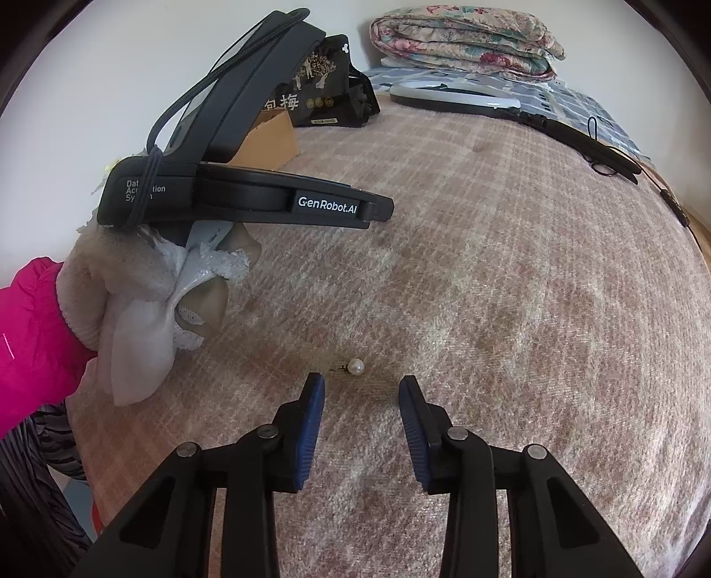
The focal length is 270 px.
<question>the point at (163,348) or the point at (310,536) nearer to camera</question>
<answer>the point at (310,536)</answer>
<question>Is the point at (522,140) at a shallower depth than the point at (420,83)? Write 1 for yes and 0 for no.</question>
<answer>1</answer>
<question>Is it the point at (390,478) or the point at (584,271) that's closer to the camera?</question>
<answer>the point at (390,478)</answer>
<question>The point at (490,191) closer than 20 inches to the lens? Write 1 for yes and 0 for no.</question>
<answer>1</answer>
